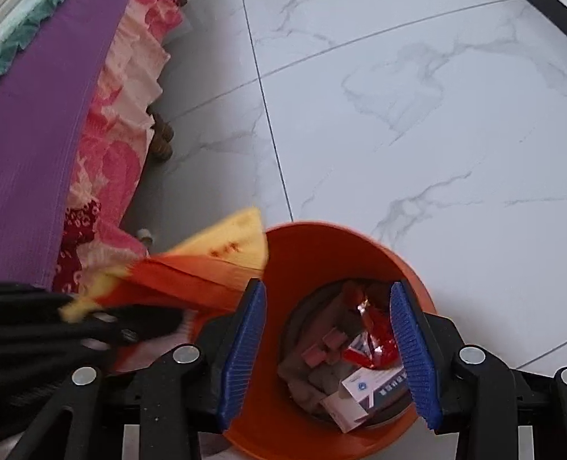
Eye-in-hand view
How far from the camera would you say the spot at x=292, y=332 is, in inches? 19.3 inches.
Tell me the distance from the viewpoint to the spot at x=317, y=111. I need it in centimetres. 71.2 centimetres.
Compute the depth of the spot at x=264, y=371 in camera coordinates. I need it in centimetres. 44.6 centimetres.
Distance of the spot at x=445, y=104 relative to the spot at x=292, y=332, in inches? 20.2 inches.
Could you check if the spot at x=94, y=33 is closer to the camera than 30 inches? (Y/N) Y.
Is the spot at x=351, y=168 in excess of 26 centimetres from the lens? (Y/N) Y.
